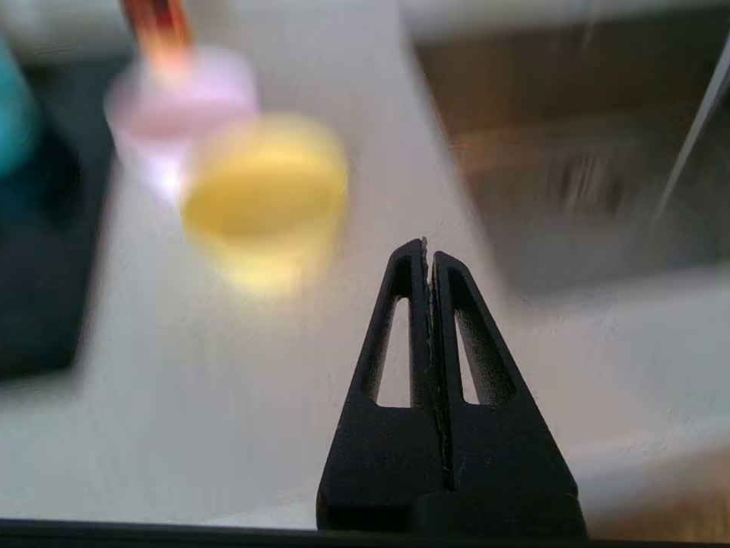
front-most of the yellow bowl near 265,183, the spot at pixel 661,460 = spot at pixel 661,460
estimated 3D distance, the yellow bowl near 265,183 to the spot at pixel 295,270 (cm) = 9.0
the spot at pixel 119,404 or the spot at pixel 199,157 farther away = spot at pixel 199,157
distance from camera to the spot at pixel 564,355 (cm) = 29.7
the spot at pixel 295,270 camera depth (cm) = 34.6
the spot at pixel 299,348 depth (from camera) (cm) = 32.2
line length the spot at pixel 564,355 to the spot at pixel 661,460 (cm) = 7.5
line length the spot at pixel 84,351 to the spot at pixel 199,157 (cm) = 16.1
